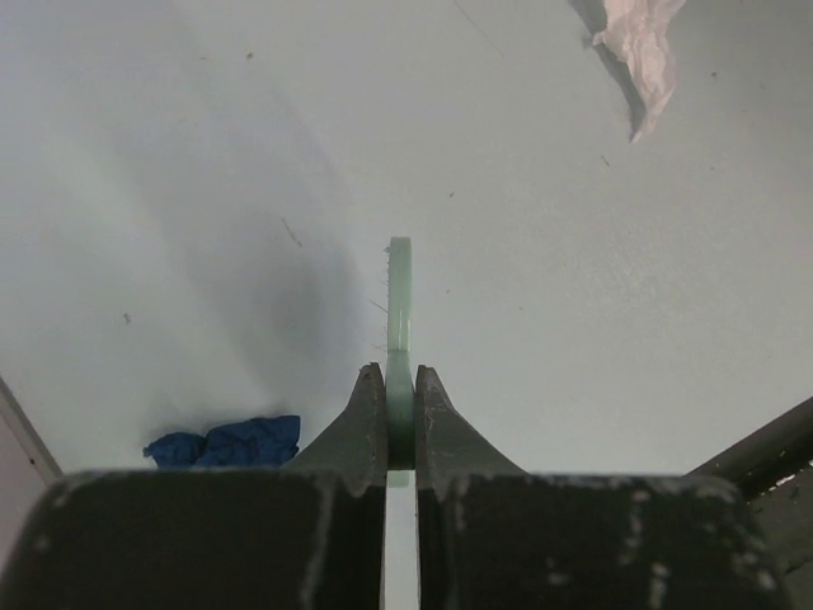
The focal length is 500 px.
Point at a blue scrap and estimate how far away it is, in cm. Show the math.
Pixel: (261, 441)
Opposite edges: (150, 443), (297, 440)
Span in pixels = √((297 − 150)² + (443 − 440)²) = 147 px
True span ≈ 10.5 cm
Distance = focal length × true span / span in pixels = 500 × 10.5 / 147 = 35.7 cm
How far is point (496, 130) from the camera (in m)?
0.369
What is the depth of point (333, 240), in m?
0.370
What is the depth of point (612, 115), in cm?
36.9
